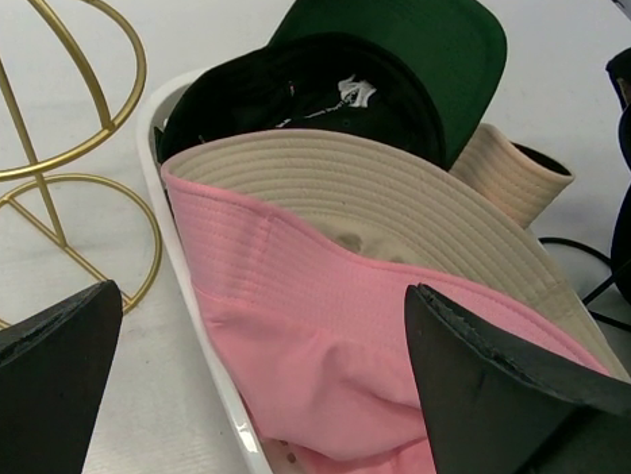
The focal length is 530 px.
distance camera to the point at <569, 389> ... 79mm
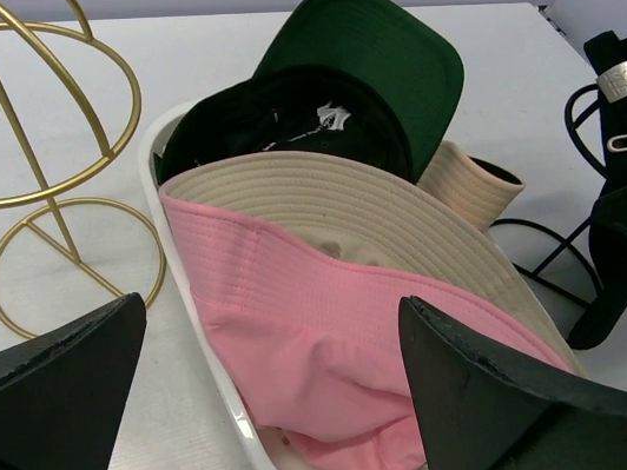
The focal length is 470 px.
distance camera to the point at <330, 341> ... 302mm
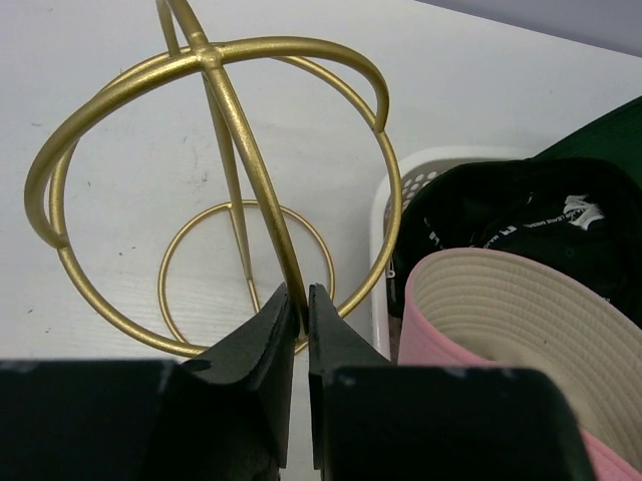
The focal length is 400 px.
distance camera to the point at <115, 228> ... 327mm
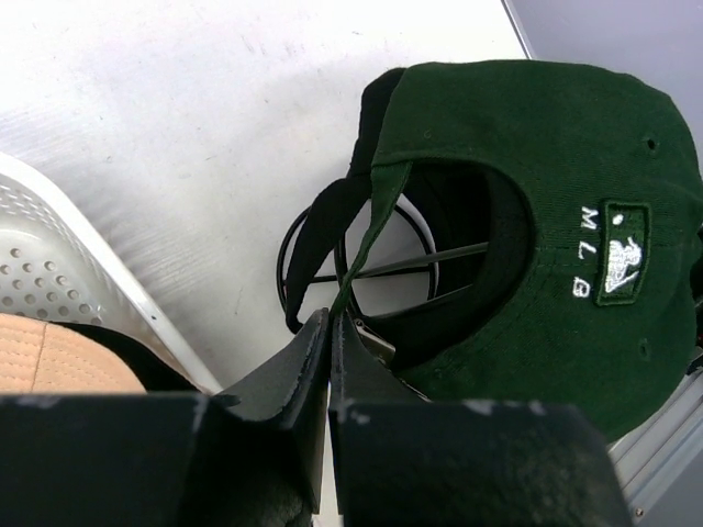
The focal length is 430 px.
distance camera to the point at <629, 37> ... 423mm
